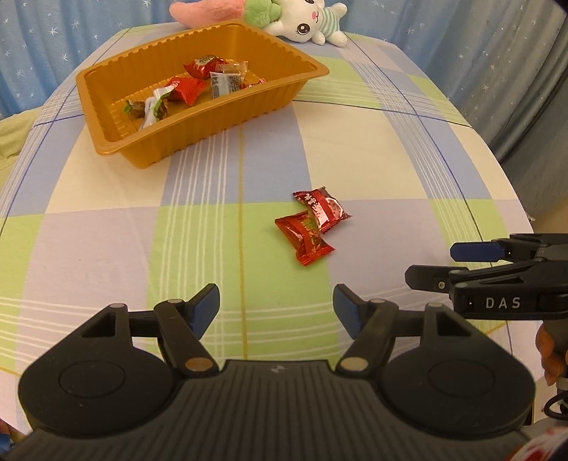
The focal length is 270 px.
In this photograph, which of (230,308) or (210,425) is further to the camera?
(230,308)

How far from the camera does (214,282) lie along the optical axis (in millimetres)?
204

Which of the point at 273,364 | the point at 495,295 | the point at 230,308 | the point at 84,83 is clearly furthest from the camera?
the point at 84,83

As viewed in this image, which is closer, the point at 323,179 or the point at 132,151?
the point at 132,151

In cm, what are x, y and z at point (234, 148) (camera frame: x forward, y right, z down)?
(28.2, -4.7, -8.5)

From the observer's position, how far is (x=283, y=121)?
0.317 m

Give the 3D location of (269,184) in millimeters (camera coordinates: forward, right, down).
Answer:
(262, -8, -41)

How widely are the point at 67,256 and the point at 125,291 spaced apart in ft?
0.257

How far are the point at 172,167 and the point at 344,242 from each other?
0.189 metres

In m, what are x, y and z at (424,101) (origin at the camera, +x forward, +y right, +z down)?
(0.414, 0.284, -0.239)

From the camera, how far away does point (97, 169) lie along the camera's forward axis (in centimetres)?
24.5

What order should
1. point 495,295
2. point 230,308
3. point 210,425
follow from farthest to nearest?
point 230,308 → point 495,295 → point 210,425

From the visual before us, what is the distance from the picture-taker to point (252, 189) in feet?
0.839

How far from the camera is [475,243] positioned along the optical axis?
19.7 cm

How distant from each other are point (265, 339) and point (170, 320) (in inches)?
4.72

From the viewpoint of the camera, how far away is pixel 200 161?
266 mm

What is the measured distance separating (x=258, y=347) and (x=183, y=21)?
0.633m

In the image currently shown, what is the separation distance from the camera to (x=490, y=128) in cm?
92.0

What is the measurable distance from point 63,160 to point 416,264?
16.78 inches

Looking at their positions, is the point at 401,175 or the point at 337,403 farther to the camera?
the point at 401,175

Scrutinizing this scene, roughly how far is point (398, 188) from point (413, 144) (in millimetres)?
104

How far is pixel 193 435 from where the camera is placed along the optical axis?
1.44 inches

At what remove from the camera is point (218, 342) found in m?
0.180
